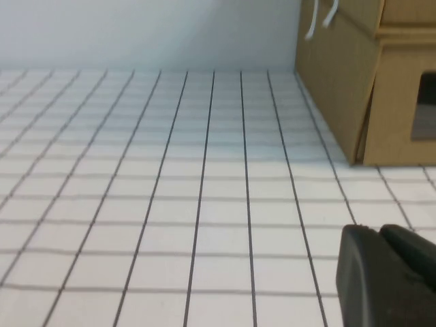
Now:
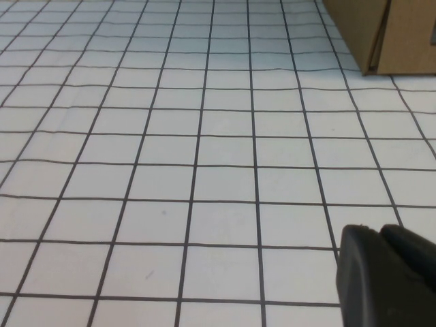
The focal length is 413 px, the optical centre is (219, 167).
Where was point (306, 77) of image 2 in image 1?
[297, 166]
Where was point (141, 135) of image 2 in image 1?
[142, 224]
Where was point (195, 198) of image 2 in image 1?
[193, 288]
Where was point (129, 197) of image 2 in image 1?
[129, 287]
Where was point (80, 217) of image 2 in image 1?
[80, 309]
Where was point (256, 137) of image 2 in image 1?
[251, 224]
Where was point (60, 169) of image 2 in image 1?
[63, 260]
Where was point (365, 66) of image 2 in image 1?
[352, 157]
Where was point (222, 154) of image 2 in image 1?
[219, 243]
